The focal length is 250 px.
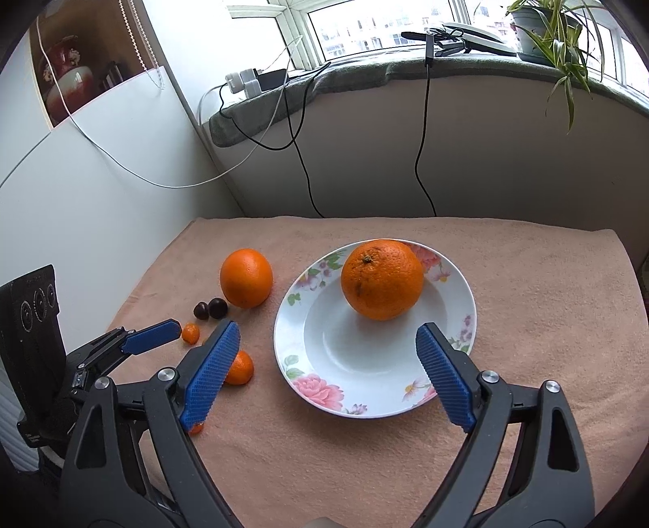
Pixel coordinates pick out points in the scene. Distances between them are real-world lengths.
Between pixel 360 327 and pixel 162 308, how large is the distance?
0.330 m

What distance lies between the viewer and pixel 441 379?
0.078 metres

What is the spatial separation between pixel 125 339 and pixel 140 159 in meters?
0.429

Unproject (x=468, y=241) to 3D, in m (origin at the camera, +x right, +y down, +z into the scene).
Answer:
(0.168, -0.018, 0.259)

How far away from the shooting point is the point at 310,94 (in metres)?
0.358

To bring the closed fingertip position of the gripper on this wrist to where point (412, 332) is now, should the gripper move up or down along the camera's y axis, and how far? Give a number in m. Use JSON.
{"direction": "down", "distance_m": 0.032}

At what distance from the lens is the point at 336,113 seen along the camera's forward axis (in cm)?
37.4

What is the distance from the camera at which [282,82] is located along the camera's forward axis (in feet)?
1.404

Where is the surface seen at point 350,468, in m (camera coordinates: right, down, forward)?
(0.019, 0.163, 0.140)

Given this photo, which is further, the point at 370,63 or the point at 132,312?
the point at 132,312

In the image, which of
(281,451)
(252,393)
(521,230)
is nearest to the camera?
(281,451)

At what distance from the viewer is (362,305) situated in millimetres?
200

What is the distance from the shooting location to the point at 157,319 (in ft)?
1.098

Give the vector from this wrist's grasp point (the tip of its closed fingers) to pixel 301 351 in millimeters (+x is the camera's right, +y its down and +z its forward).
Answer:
(-23, 49, 85)

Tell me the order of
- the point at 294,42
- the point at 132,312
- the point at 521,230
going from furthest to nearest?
1. the point at 294,42
2. the point at 132,312
3. the point at 521,230

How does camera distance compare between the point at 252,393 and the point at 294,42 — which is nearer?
the point at 252,393

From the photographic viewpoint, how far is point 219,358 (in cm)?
8.8

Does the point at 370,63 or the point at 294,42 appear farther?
the point at 294,42

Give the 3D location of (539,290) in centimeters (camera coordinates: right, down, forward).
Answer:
(21.9, 3.4, 18.4)

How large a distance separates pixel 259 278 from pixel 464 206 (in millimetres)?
377

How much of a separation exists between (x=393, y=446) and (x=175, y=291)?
15.46 inches

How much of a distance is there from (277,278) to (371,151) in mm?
269

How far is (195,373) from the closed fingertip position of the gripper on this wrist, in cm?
7.5

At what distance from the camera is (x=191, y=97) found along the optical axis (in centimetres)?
45.8

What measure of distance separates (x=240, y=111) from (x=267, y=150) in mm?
105

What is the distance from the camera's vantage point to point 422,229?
29.5cm

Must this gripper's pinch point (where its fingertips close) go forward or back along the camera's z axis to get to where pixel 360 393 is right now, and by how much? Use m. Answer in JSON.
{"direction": "forward", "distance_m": 0.043}
